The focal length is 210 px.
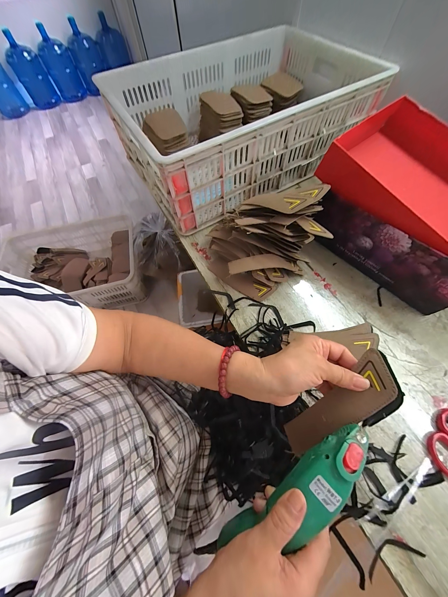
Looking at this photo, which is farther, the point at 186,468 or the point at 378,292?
the point at 378,292

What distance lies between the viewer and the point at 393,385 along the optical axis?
0.213 m

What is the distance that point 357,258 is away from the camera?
0.438 metres

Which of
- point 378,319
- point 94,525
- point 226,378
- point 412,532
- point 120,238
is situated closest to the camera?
point 94,525

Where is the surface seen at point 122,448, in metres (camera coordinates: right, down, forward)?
(-0.093, 0.137, 0.192)

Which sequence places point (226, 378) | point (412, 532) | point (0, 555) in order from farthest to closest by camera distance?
point (412, 532), point (226, 378), point (0, 555)

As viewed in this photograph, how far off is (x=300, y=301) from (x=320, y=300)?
4.0 cm

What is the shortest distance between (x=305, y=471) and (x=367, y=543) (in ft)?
0.628

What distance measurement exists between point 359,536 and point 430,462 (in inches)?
5.70

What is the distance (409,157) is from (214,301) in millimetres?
824

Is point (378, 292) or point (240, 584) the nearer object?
point (240, 584)

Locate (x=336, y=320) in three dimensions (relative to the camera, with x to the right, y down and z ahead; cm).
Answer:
(21.8, 4.3, 40.7)

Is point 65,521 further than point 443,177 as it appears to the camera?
No

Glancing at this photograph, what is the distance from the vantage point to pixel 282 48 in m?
0.684

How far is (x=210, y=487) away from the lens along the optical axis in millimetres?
312

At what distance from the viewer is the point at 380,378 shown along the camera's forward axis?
0.220 metres

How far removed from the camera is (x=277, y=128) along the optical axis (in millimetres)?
428

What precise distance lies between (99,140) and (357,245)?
108.48 inches

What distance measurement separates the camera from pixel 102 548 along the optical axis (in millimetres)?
162

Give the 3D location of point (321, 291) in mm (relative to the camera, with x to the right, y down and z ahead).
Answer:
(204, -15, 439)

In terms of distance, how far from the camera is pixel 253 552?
0.178m

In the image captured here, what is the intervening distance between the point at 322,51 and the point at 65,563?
1064mm

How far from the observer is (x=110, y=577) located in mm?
162
